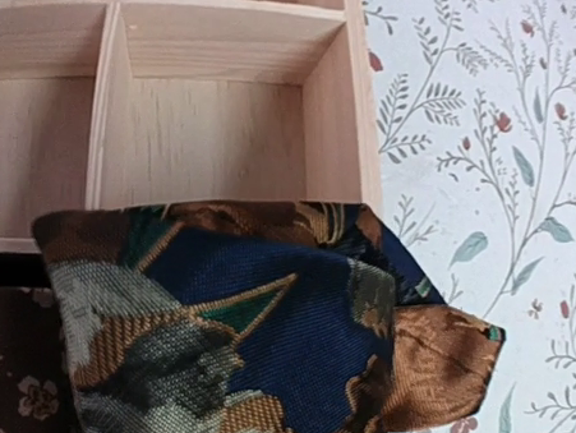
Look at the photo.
[request] How far does the surface at (69, 119) lie from the point of view of this shot (centimetres)? Reply in plain English.
[reply] The picture puts the surface at (69, 119) at a depth of 15.4 centimeters.
[request] Find the distance between the surface at (210, 32) and the camera. Give it in centimetres. Reply in plain English.
[reply] The camera depth at the surface at (210, 32) is 13.5 centimeters.
[request] Looking at this photo, what's the depth of the surface at (213, 119) (centimetres)? Reply in plain English.
[reply] The surface at (213, 119) has a depth from the camera of 17.1 centimeters.
[request] Give me the range from the camera to the surface at (565, 69). Give it in centimetres. Reply in plain English.
[reply] Seen from the camera, the surface at (565, 69) lies at a depth of 23.6 centimeters.
[request] The surface at (160, 13) is how far from the camera (centimetres)? Reply in plain English.
[reply] The surface at (160, 13) sits 12.0 centimeters from the camera.
